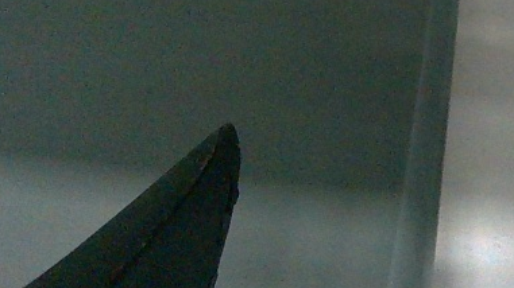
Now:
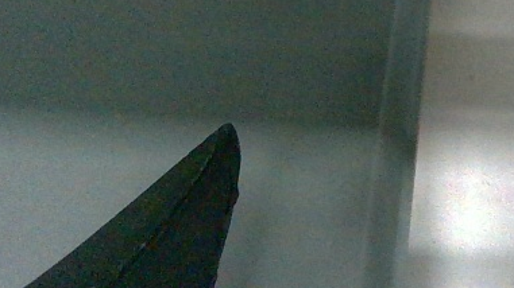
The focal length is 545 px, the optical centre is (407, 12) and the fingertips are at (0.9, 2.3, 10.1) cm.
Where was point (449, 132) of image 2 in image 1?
[466, 198]
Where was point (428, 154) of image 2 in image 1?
[448, 217]
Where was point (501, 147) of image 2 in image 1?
[510, 214]
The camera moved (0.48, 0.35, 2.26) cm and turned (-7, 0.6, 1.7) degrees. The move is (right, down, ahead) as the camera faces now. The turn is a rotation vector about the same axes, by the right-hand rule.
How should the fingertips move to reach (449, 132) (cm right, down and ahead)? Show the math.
Same point in image 1: (466, 198)
Lens distortion: small, but the point shifts too little to triangulate reliably
Estimated depth ~ 12.8 cm
Right of the camera = (x - centre x) * depth / focal length = (449 - 407) * 12.8 / 545 = 1.0 cm
Down from the camera = (y - centre y) * depth / focal length = (132 - 12) * 12.8 / 545 = 2.8 cm
From the fingertips = (right, down, depth) - fingertips = (1.0, 2.8, 12.8) - (0.9, 2.3, 10.1) = (0.1, 0.5, 2.7) cm
If I closed now, would that point be between the fingertips? no
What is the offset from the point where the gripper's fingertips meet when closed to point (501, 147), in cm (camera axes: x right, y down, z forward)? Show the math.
Same point in image 1: (510, 214)
Lens distortion: small
Corrected for the turn = (510, 214) rotated by (7, -0.6, -1.7) degrees = (505, 138)
Disparity in y = 138 - 147 = -9 px, too small to triangulate
Estimated depth ~ 12.6 cm
Right of the camera = (x - centre x) * depth / focal length = (501 - 407) * 12.6 / 545 = 2.2 cm
Down from the camera = (y - centre y) * depth / focal length = (147 - 12) * 12.6 / 545 = 3.1 cm
From the fingertips = (right, down, depth) - fingertips = (2.2, 3.1, 12.6) - (0.9, 2.3, 10.1) = (1.3, 0.8, 2.5) cm
If I closed now, would that point be between the fingertips? no
